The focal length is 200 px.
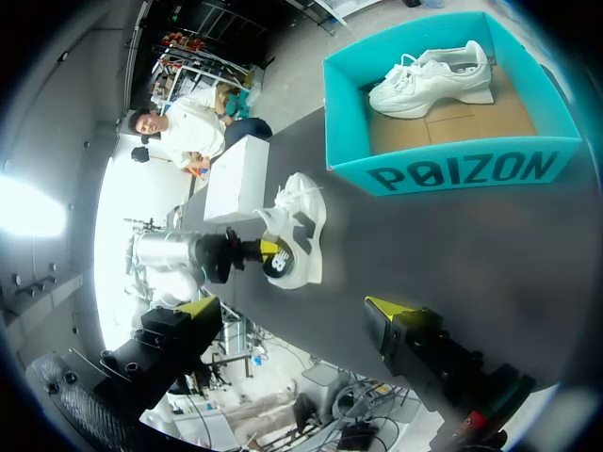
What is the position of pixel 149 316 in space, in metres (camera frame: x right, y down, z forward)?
(-0.073, 0.044, 0.073)

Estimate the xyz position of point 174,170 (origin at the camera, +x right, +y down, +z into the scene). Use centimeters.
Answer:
(-286.6, -137.3, 399.1)

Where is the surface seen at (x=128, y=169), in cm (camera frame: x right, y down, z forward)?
(-375.7, -132.2, 317.9)

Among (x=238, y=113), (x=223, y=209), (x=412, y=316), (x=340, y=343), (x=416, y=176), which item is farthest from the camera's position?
(x=238, y=113)

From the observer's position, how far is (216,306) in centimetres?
11.5

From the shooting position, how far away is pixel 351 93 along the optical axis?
1.190 ft

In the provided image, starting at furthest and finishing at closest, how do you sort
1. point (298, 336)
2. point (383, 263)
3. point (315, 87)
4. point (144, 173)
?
point (144, 173) → point (315, 87) → point (298, 336) → point (383, 263)

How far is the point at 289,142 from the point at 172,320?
0.631 meters

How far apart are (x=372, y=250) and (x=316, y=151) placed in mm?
312

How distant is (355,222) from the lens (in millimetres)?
414

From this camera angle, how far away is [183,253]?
408mm

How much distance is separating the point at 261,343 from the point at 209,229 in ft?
4.795

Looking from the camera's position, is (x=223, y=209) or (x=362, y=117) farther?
(x=223, y=209)

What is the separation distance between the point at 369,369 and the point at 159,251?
569mm

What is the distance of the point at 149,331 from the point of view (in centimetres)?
6.6

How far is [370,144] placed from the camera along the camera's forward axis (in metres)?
0.383

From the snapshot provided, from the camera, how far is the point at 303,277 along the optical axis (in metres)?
0.443

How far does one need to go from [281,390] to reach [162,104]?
15.900ft

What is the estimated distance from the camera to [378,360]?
0.323 m

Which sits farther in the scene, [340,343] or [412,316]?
[340,343]

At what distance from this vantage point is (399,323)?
0.067 meters

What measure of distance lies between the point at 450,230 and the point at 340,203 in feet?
0.829
